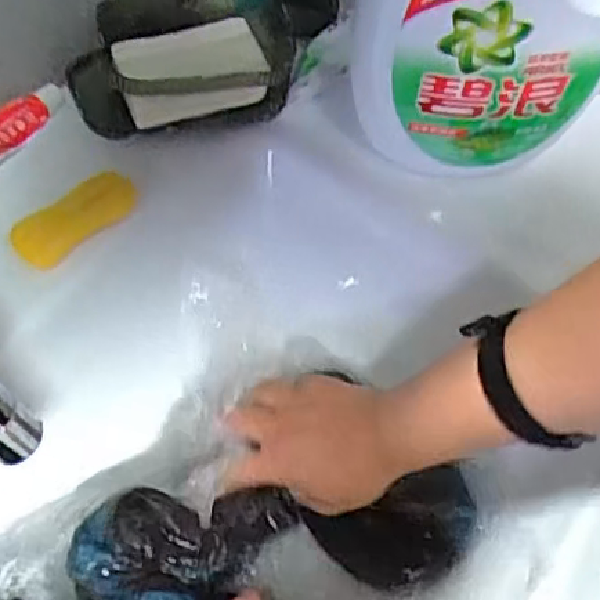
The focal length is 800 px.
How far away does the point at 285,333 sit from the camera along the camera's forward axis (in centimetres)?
61.0

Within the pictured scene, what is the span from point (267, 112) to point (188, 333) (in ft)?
0.57

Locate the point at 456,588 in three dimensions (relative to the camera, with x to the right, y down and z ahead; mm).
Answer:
(99, 182, 505)

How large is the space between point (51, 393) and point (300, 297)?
0.629ft

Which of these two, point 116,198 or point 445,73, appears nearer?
point 445,73

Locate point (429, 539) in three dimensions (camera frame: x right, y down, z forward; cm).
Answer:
(8.6, 16.0, 53.4)

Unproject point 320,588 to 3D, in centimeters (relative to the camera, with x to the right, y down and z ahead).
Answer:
(1.3, 19.2, 53.2)

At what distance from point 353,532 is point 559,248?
9.74 inches

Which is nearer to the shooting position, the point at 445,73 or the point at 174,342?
the point at 445,73

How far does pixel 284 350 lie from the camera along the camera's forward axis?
61.1cm

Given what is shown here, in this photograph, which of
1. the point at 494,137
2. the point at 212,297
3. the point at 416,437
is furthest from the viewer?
the point at 212,297

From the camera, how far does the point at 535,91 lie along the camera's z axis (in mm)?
511

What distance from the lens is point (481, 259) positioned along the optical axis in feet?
1.87

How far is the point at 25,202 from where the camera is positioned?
0.54 meters

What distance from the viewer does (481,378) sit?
17.29 inches

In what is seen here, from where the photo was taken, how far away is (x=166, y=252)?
0.57 metres

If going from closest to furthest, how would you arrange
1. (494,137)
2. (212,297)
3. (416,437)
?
(416,437) → (494,137) → (212,297)

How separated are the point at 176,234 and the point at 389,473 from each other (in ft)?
0.74

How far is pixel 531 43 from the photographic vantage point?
47.3 cm

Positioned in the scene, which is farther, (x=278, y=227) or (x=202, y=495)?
(x=278, y=227)

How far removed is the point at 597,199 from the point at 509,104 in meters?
0.12

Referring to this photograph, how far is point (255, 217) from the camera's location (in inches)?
22.97

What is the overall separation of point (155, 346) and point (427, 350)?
20.3 centimetres
